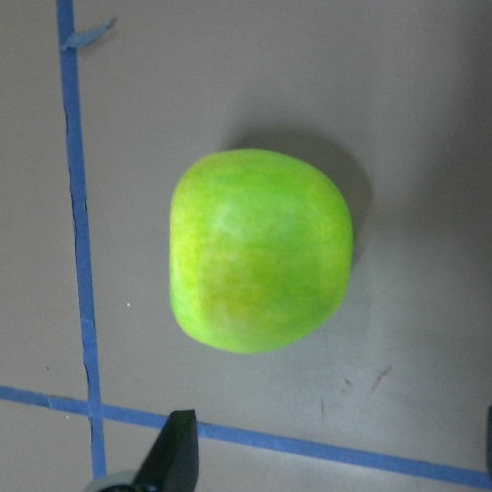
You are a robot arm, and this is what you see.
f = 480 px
how far up or down should you move the gripper, in its own frame, to line up on the lime green apple at (x=262, y=250)? (in inches) Reply in plain English.
Go 2.2 in up.

Left or right of the claw is the lime green apple at (x=262, y=250)? Reply in plain English.
Pretty sure it's left.

